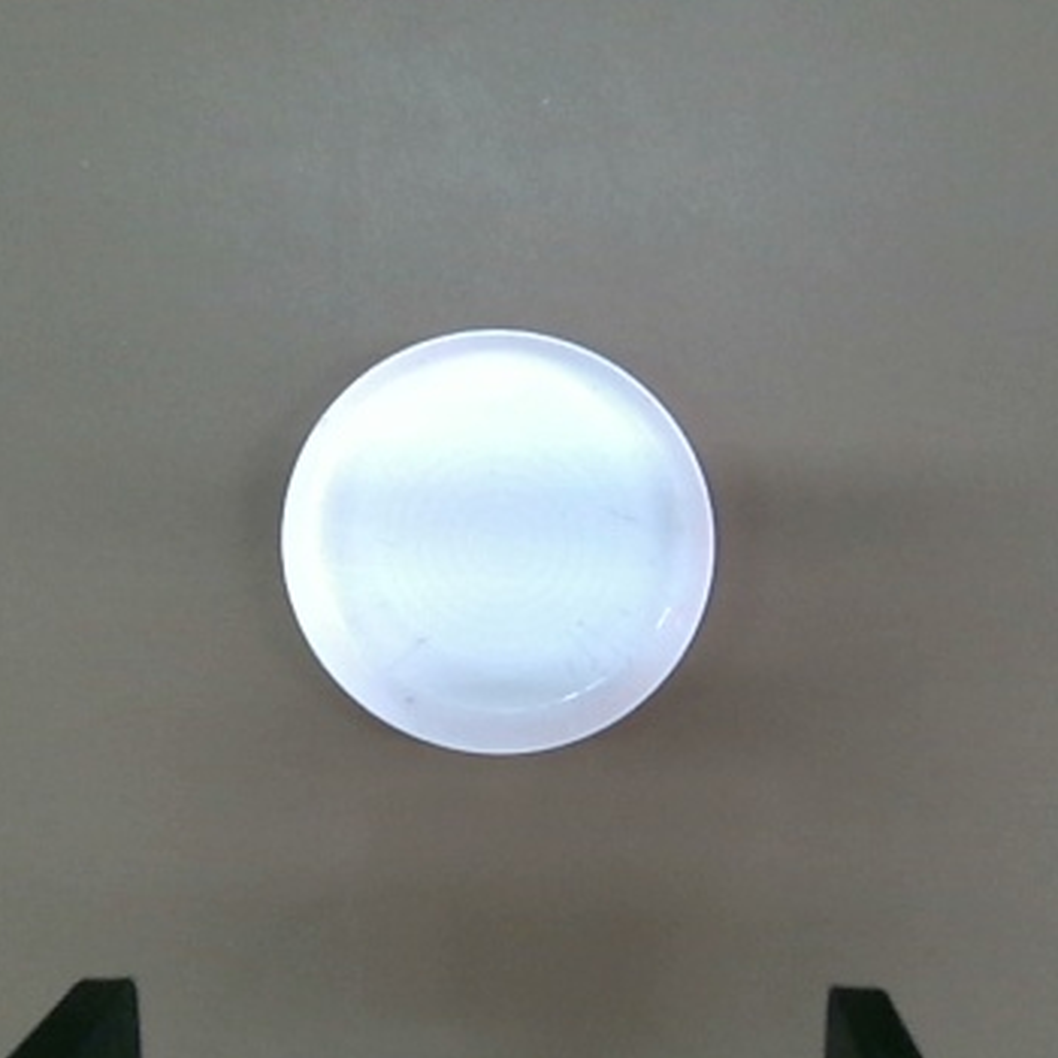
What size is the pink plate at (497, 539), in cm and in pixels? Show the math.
Real size ≈ 18.7 cm
Edge pixels: (282, 542), (714, 542)
Apparent size = 714 - 282 = 432 px
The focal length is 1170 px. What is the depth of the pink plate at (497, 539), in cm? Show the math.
Depth = focal length × real size / apparent size = 1170 × 18.7 / 432 = 50.6 cm
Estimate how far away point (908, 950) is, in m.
0.566
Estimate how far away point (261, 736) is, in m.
0.540
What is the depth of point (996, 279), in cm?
49.6
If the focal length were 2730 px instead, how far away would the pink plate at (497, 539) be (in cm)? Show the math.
Depth = focal length × real size / apparent size = 2730 × 18.7 / 432 = 118.2 cm
